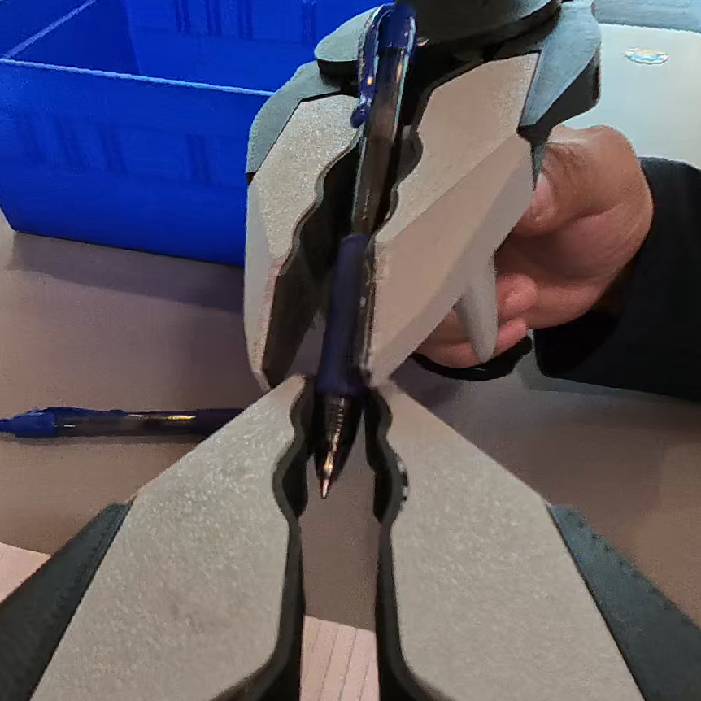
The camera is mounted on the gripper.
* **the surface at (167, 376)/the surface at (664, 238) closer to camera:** The surface at (664, 238).
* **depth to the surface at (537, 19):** 18.7 cm.
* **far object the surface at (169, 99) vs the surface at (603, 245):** The surface at (169, 99).
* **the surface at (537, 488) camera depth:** 26.7 cm.
